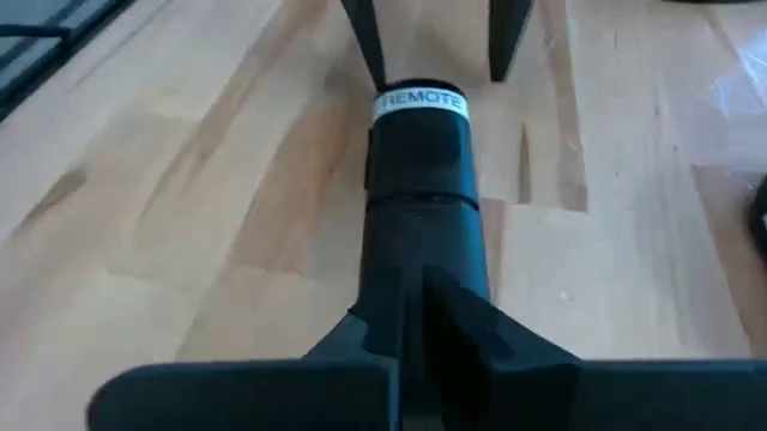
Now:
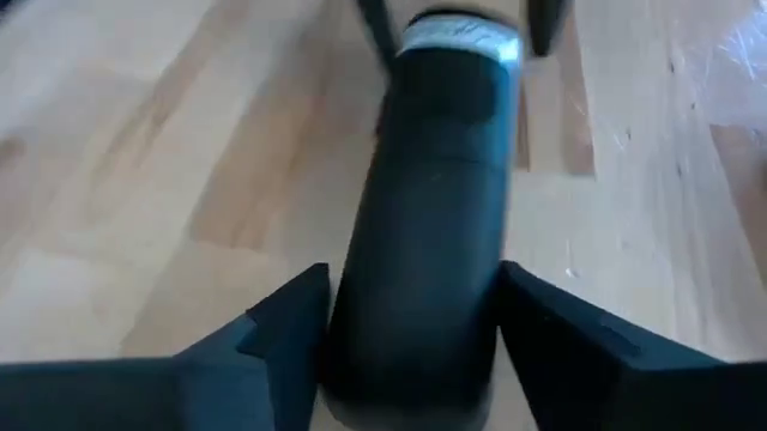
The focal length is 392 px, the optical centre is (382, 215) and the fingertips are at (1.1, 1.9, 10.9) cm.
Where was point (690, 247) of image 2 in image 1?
[672, 273]
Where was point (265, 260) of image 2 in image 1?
[298, 282]
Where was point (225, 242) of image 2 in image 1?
[263, 266]
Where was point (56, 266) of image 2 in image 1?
[118, 284]
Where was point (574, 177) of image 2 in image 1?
[569, 212]
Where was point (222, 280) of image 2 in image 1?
[261, 300]
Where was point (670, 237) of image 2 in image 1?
[654, 265]
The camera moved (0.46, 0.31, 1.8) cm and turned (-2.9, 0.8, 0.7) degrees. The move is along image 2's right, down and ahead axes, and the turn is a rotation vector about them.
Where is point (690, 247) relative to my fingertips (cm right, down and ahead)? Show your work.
Match in image 1: (672, 273)
Lens distortion: small
Corrected for the turn = (672, 273) rotated by (2.9, -0.8, -0.7) degrees = (662, 249)
Disparity in x = 662 - 690 = -28 px
Pixels from centre = 662 - 382 = 280 px
Depth = (focal length × move right - pixels from centre × move ahead) / disparity = (392 × 0.46 - 280 × 1.8) / (-28) = (180.32 - 504) / (-28) = -323.68 / (-28) = 11.6 cm
Right of the camera = (x - centre x) × depth / focal length = (690 - 382) × 11.6 / 392 = 9.1 cm
Down from the camera = (y - centre y) × depth / focal length = (247 - 215) × 11.6 / 392 = 0.9 cm
Offset = (right, down, depth) - fingertips = (9.1, 0.9, 11.6) - (1.1, 1.9, 10.9) = (8.0, -1.0, 0.7) cm
Between the fingers? no
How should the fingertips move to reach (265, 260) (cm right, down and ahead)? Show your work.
Match in image 1: (298, 282)
Lens distortion: small
Corrected for the turn = (298, 282) rotated by (2.9, -0.8, -0.7) degrees = (294, 263)
Disparity in x = 294 - 265 = 29 px
Pixels from centre = 294 - 382 = -88 px
Depth = (focal length × move right - pixels from centre × move ahead) / disparity = (392 × 0.46 - (-88) × 1.8) / 29 = (180.32 - (-158.4)) / 29 = 338.72 / 29 = 11.7 cm
Right of the camera = (x - centre x) × depth / focal length = (265 - 382) × 11.7 / 392 = -3.5 cm
Down from the camera = (y - centre y) × depth / focal length = (260 - 215) × 11.7 / 392 = 1.3 cm
Offset = (right, down, depth) - fingertips = (-3.5, 1.3, 11.7) - (1.1, 1.9, 10.9) = (-4.6, -0.6, 0.8) cm
Between the fingers? maybe
